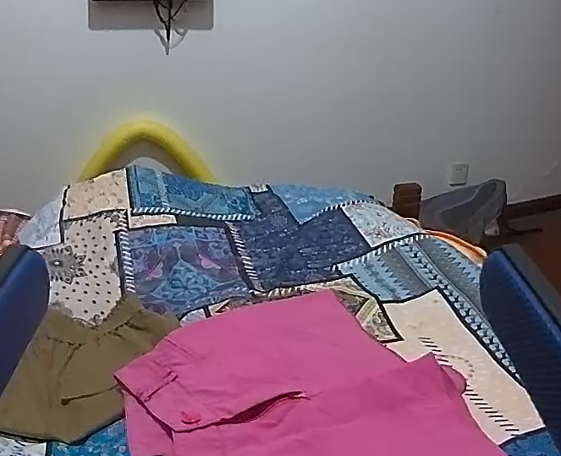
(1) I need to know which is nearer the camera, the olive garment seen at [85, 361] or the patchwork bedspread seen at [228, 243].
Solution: The olive garment sits closer.
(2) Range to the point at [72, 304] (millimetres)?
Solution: I'd estimate 752 mm.
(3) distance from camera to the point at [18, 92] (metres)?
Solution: Somewhere near 1.526 m.
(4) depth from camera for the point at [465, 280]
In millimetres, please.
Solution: That's 751 mm.
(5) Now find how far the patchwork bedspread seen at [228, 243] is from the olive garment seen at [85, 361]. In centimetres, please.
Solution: Around 36.2 cm.
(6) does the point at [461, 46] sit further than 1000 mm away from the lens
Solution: yes
